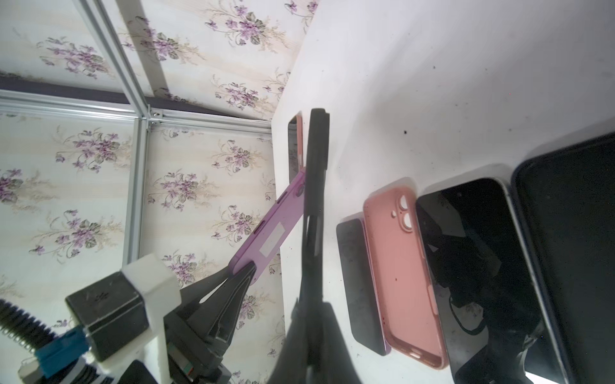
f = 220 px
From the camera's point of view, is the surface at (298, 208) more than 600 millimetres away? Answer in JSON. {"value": false}
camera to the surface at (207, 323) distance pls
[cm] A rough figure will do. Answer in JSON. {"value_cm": 19}
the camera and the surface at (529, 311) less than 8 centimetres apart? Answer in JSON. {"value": false}
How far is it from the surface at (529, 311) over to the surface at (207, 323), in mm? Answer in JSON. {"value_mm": 229}
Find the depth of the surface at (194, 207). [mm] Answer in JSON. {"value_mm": 667}
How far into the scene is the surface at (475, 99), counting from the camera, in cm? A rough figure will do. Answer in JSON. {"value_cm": 16}
